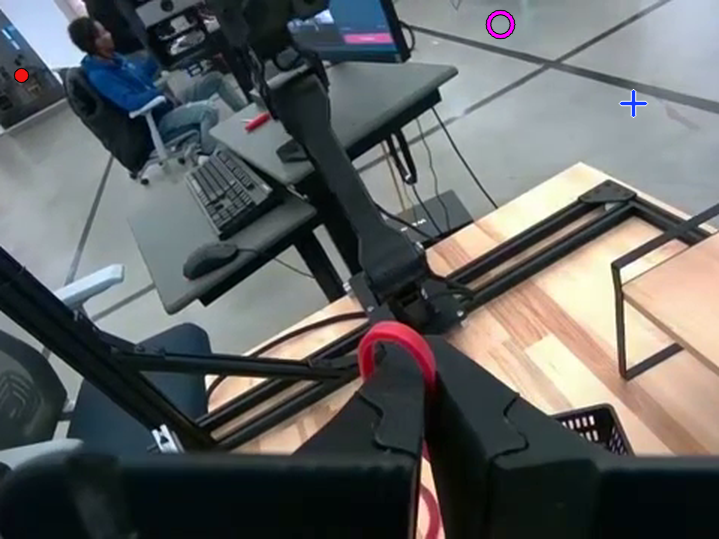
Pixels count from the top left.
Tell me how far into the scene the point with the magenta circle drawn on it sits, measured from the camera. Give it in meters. about 3.91 m
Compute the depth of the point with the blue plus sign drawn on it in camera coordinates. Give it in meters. about 2.41 m
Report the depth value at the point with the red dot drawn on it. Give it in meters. about 4.62 m
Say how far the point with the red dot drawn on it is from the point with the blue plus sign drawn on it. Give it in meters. about 5.15 m
